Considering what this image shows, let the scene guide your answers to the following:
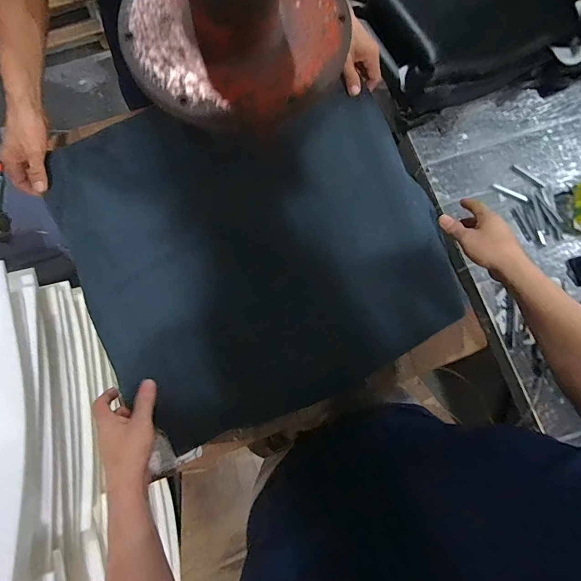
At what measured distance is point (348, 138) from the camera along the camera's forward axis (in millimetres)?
625

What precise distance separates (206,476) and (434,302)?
1.07 meters

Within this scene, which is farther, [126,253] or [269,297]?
[269,297]

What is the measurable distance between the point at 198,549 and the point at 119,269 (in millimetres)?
1124

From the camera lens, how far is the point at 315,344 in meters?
0.65

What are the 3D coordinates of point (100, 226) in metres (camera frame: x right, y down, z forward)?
(-0.315, -0.106, 0.573)

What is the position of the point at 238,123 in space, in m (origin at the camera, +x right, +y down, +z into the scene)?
(-0.032, -0.102, 0.209)

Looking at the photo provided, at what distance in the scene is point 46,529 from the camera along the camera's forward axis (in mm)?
697

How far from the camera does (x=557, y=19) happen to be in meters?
0.97

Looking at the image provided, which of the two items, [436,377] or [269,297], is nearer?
[269,297]

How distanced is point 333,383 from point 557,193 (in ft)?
2.93

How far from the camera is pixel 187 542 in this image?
4.143ft

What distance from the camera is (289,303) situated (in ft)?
2.15

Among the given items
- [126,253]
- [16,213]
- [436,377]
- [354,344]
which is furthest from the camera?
[436,377]

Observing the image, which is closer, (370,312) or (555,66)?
(370,312)

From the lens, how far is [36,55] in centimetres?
51.4

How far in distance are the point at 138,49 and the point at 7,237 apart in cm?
102.2

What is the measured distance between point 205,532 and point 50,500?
2.265 feet

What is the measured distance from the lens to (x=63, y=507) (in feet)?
2.53

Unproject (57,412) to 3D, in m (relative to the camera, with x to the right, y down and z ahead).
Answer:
(-0.531, 0.276, 0.815)

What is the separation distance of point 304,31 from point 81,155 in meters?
0.52

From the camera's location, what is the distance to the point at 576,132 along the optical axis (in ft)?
3.53

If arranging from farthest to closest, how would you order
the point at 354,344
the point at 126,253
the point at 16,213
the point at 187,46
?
1. the point at 16,213
2. the point at 354,344
3. the point at 126,253
4. the point at 187,46
